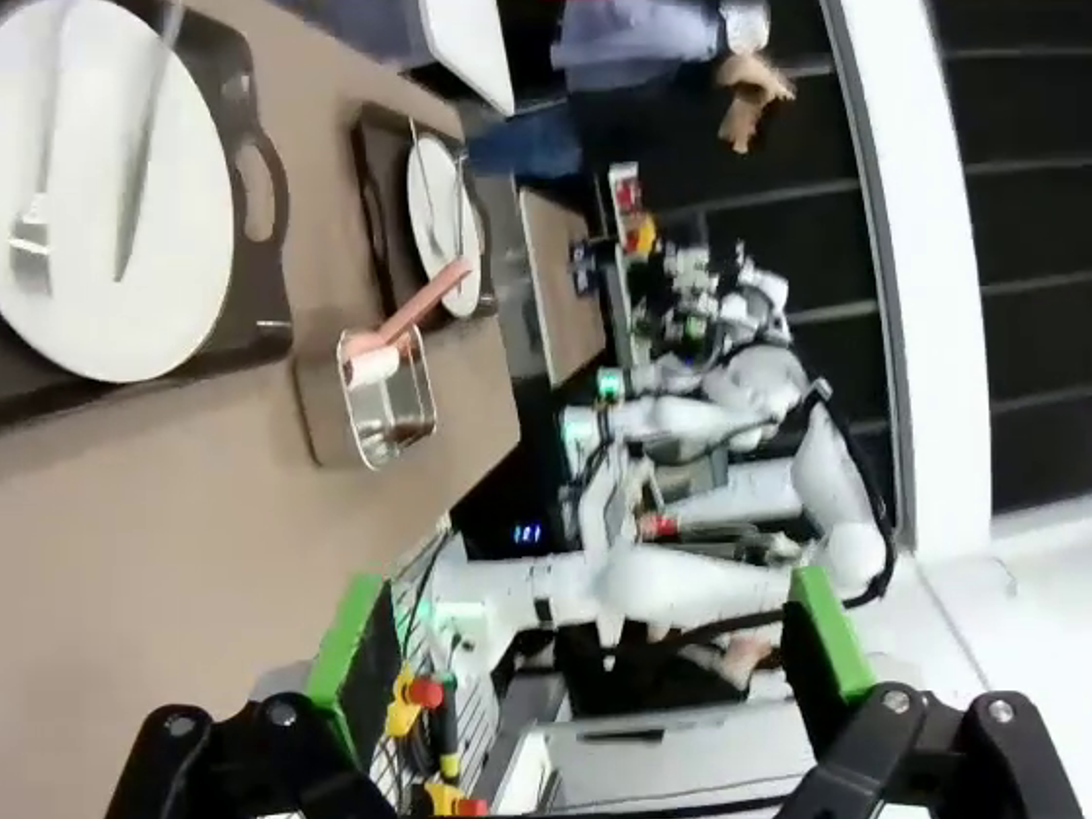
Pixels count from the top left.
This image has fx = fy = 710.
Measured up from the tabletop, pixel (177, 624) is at 0.0 centimeters.
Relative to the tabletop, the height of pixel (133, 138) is 1.6 centimeters.
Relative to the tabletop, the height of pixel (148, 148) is 2.1 centimeters.
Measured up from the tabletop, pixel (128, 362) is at 2.1 centimeters.
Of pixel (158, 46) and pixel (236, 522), pixel (158, 46) is higher.
